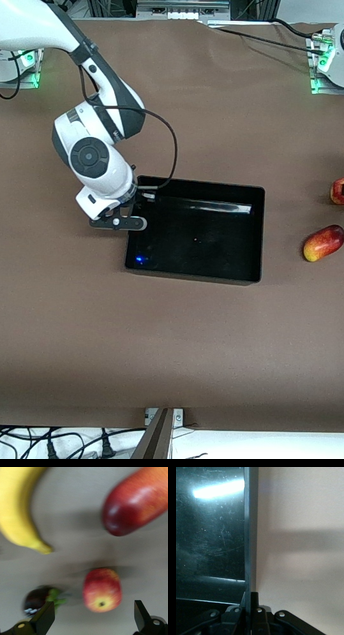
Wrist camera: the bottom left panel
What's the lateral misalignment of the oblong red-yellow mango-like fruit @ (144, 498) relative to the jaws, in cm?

5.5 cm right

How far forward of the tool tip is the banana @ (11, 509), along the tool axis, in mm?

27 mm

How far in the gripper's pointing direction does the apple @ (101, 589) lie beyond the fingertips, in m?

0.046 m

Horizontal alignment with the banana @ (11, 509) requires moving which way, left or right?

left

